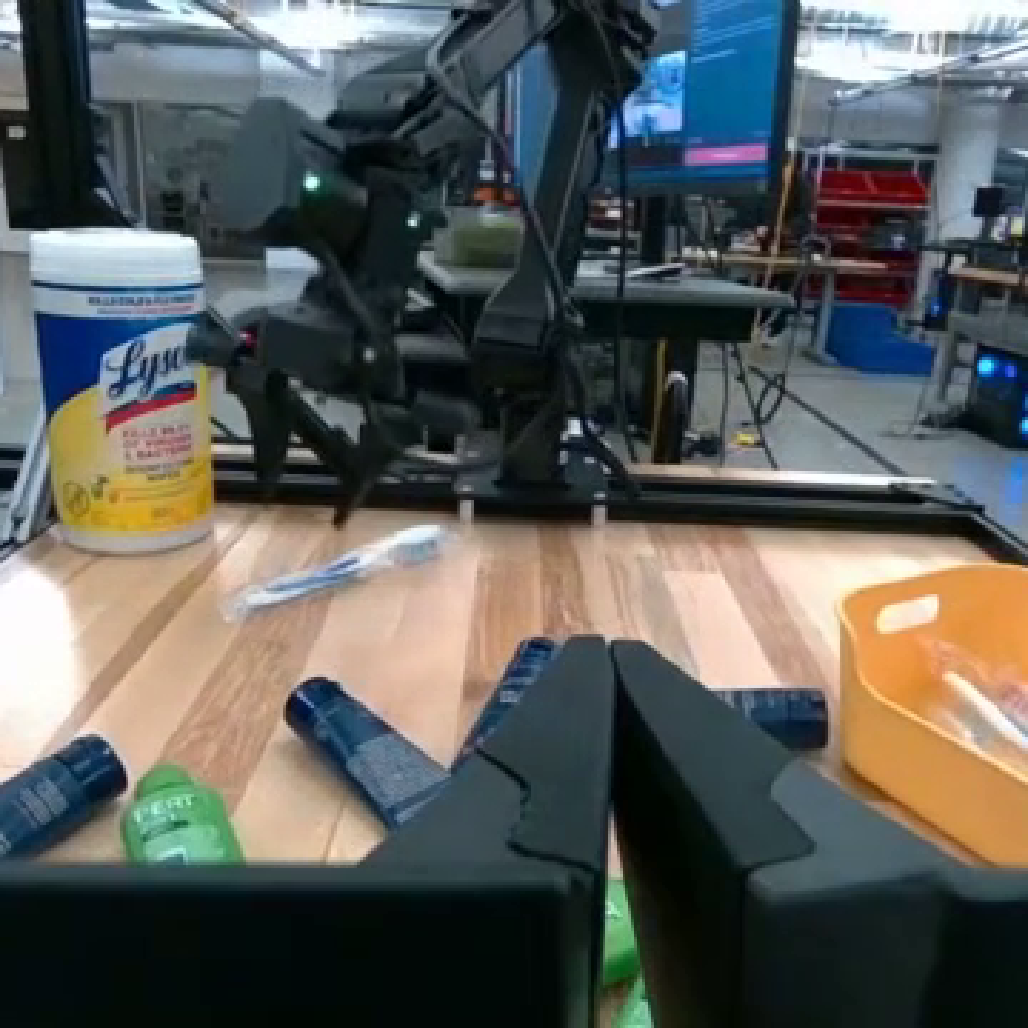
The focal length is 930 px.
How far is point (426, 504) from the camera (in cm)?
76.8
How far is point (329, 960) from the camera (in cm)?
3.5
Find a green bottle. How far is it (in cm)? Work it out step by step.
Location: (172, 826)
Edge pixels: (127, 815), (227, 815)
Span in the image = 227 - 127 = 100 px
True span: about 3.7 cm
Depth = focal length * true span / span in the image = 930 * 3.7 / 100 = 34.4 cm
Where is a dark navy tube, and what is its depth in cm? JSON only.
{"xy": [21, 818], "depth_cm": 35.0}
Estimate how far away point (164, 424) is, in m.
0.623
